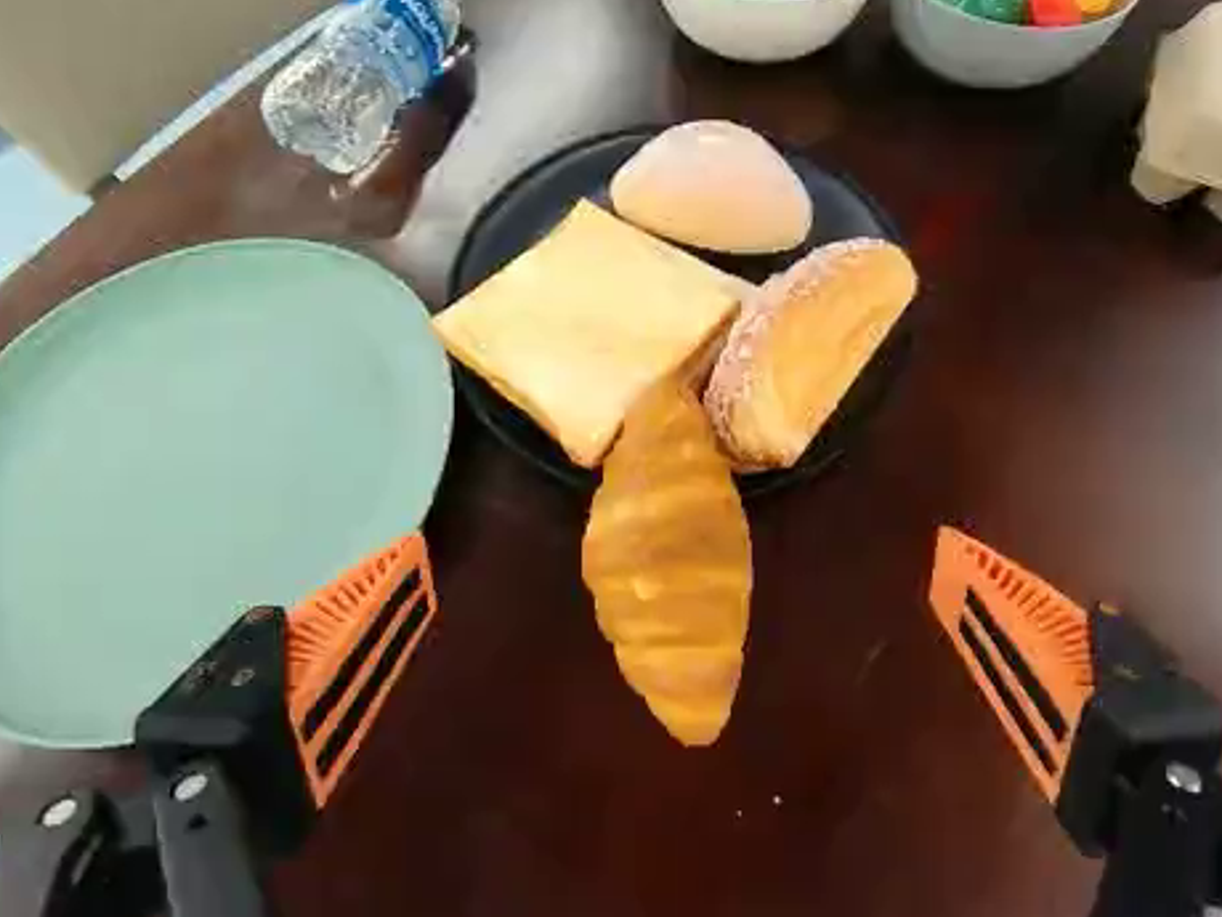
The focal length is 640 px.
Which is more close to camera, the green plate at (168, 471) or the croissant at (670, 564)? The croissant
